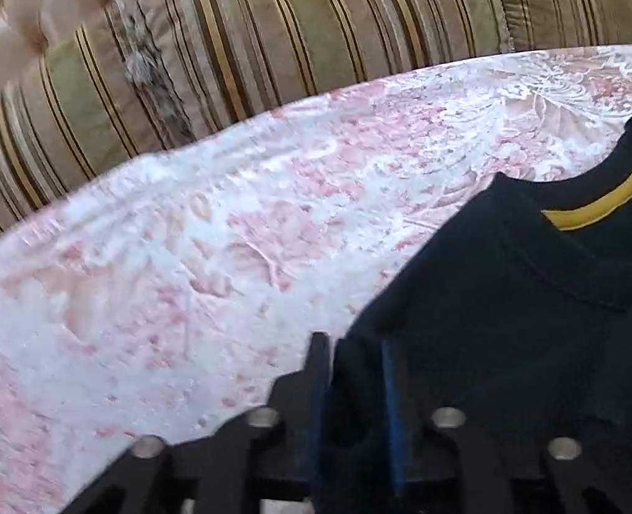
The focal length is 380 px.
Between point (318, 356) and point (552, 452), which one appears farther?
point (318, 356)

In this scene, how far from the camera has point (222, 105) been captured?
1.400ft

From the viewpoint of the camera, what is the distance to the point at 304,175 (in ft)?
0.64

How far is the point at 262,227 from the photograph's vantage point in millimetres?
177

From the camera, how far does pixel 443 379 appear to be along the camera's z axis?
0.11m

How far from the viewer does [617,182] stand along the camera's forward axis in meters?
0.15

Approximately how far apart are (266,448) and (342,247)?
10.2 cm

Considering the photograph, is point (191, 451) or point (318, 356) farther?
point (318, 356)

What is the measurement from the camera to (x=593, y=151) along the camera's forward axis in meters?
0.17

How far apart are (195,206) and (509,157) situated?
0.551 ft

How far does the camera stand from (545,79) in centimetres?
22.1

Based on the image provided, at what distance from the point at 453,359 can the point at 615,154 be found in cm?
15.4

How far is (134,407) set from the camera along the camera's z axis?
0.440ft

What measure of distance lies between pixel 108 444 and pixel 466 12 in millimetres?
589

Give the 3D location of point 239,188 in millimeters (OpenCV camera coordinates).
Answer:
(-41, -36, 196)

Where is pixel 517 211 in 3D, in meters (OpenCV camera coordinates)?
(0.076, -0.017, 0.130)

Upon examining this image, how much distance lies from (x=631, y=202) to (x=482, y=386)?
0.12 meters

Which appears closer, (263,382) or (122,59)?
(263,382)

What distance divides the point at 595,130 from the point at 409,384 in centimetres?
20.9

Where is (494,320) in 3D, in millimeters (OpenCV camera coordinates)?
(60, 22, 119)

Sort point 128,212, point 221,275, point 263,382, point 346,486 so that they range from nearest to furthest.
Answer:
point 346,486, point 263,382, point 221,275, point 128,212

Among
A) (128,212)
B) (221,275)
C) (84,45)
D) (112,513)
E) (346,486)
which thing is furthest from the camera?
(84,45)

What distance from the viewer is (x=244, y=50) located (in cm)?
39.6
